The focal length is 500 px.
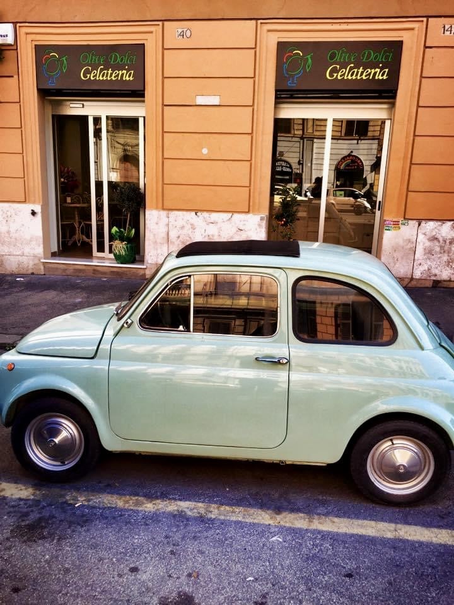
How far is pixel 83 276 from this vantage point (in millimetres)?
10414

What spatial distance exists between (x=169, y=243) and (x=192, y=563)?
7735 mm

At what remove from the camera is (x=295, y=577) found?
2.74m

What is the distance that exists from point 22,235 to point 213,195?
412cm

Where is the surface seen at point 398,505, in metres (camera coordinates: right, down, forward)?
(1.16, 1.37, 3.38)

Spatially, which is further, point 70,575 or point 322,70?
point 322,70

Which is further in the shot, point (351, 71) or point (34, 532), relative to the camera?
point (351, 71)

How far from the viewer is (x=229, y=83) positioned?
30.5 feet

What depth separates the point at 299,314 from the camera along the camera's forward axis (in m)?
3.33

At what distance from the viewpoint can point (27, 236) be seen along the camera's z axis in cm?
1045

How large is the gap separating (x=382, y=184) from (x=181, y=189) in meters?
4.01

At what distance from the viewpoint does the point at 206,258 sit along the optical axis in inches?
135

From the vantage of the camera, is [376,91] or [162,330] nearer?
[162,330]

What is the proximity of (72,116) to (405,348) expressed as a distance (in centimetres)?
982

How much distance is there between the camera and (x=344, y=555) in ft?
9.57

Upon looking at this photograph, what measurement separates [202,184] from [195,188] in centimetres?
14

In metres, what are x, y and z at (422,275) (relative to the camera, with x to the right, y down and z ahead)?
(3.68, -0.51, 9.45)

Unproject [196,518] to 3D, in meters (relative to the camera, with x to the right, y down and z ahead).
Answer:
(-0.20, 1.40, 3.23)

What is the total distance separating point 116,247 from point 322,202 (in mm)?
4432

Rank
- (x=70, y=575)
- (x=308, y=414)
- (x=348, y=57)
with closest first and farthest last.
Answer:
(x=70, y=575) → (x=308, y=414) → (x=348, y=57)

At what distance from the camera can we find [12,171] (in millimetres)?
10305

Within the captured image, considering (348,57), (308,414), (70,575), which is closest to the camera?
(70,575)

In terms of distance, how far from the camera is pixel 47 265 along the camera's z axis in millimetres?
10539
